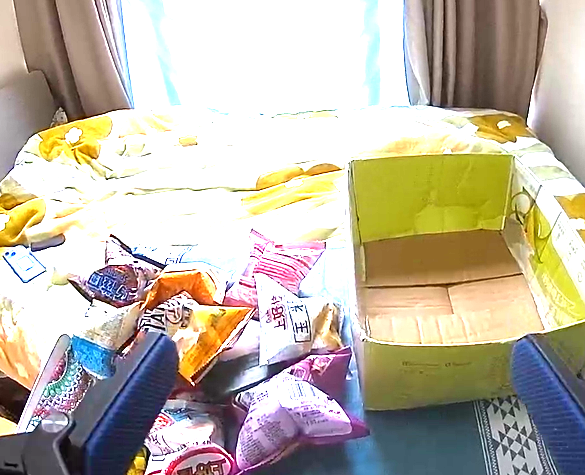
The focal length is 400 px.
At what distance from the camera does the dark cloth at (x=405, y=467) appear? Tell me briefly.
Depth: 0.307 m.
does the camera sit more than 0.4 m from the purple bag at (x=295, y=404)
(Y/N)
N
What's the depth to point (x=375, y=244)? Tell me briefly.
Its depth is about 0.540 m.
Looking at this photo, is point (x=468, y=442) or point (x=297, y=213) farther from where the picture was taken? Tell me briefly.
Point (x=297, y=213) is further.
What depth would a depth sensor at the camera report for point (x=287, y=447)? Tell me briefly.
The camera is 0.298 m from point (x=287, y=447).
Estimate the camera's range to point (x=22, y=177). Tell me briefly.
Its depth is about 1.005 m.
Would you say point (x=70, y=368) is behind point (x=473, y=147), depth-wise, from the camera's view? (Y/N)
N
